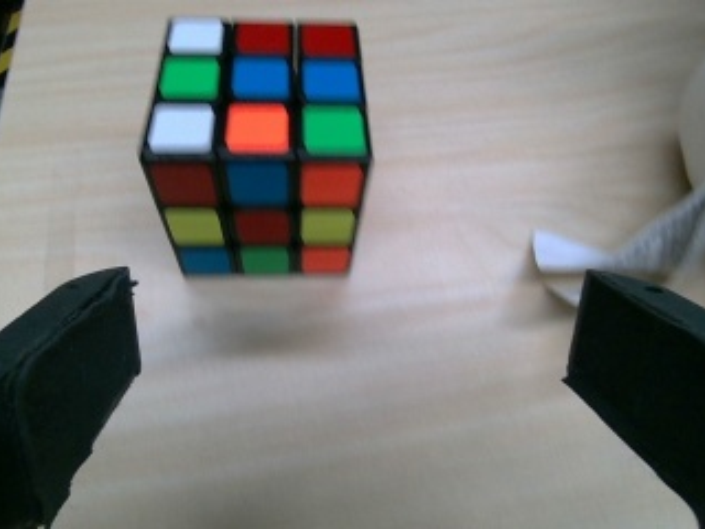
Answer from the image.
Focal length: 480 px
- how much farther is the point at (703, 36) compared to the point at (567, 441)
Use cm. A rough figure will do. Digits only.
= 12
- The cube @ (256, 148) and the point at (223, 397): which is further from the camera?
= point at (223, 397)
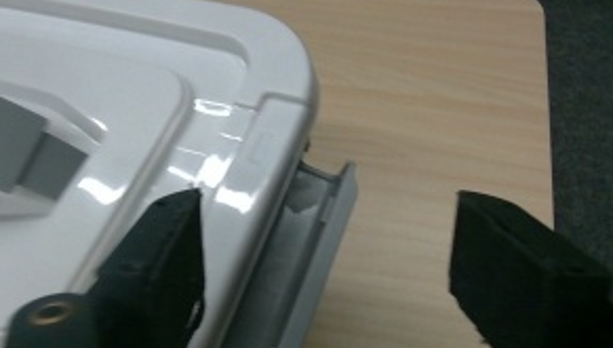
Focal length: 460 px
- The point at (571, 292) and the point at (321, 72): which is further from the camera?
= point at (321, 72)
